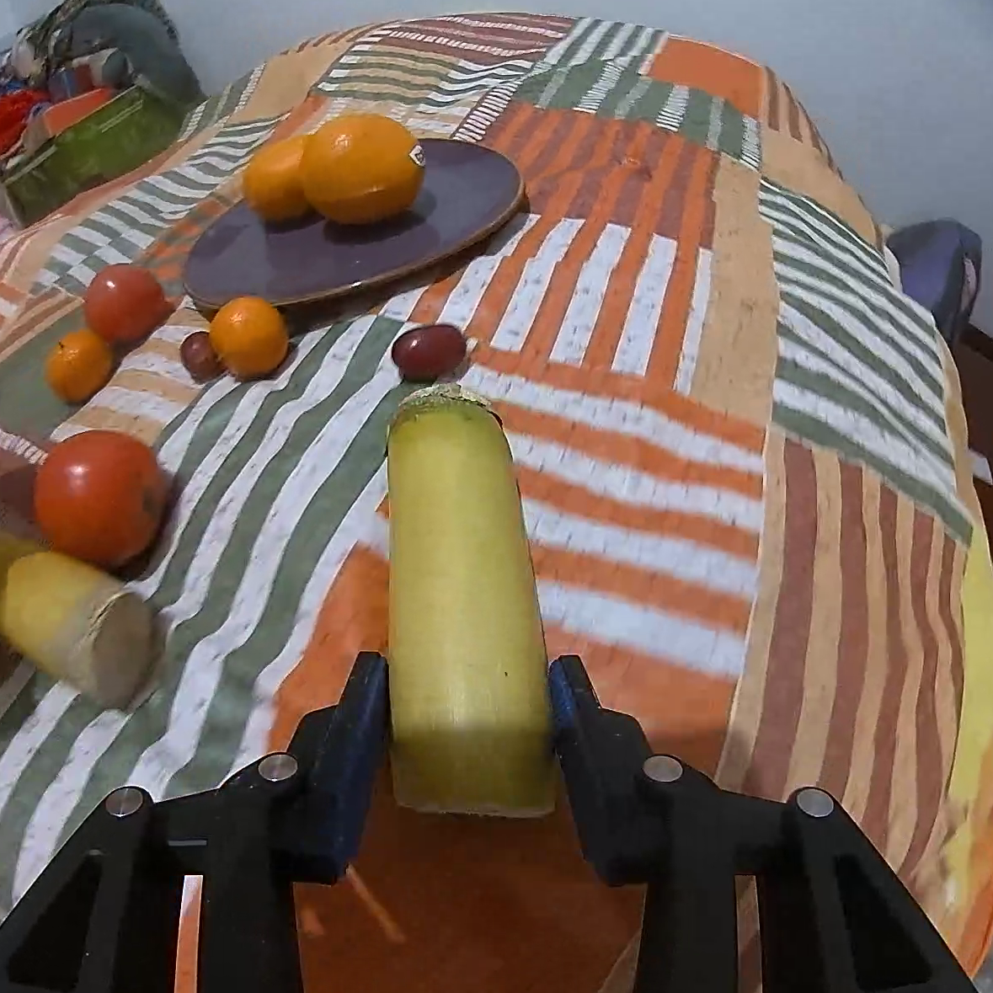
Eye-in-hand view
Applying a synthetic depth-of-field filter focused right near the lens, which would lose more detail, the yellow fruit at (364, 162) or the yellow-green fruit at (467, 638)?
the yellow fruit
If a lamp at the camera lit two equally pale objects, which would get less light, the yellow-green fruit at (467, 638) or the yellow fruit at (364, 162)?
the yellow fruit
